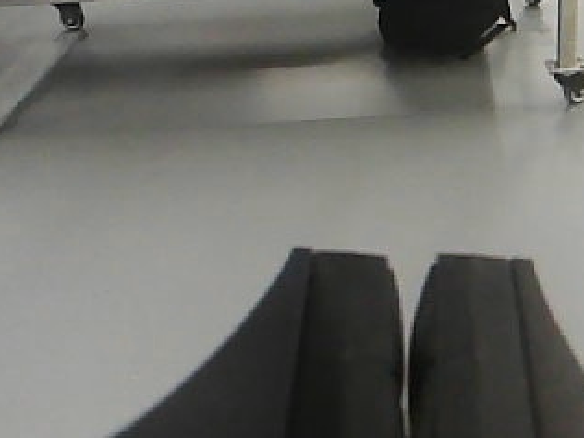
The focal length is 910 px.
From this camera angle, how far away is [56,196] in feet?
6.453

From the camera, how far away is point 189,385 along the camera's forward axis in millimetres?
96

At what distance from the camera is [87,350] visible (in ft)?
5.099

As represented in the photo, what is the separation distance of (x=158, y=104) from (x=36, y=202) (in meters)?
0.454

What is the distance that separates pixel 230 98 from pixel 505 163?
28.94 inches

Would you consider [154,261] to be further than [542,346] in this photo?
Yes

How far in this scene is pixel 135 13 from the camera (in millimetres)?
2831

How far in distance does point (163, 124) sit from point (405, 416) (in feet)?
7.010

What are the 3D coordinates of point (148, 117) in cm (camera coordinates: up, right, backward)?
(24.4, -33.8, -223.0)

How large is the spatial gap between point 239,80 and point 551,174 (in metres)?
0.884

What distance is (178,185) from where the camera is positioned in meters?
1.955

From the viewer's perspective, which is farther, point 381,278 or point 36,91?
point 36,91

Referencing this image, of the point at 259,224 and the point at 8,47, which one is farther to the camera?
the point at 8,47

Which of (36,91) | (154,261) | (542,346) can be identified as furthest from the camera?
(36,91)

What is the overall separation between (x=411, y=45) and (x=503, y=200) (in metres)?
0.768

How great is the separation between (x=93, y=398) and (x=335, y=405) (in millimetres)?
1421

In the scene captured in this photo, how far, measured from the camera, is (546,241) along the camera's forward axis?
5.442 feet

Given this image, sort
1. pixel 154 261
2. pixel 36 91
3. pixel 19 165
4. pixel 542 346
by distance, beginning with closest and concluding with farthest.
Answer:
pixel 542 346 → pixel 154 261 → pixel 19 165 → pixel 36 91

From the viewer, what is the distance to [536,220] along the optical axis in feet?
5.617

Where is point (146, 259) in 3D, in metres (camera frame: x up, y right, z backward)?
(-0.072, -0.261, -1.744)

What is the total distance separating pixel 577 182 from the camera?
180.7cm

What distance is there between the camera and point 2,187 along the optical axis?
2.019 metres

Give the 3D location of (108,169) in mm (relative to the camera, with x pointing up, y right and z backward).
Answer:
(111, -393, -2046)
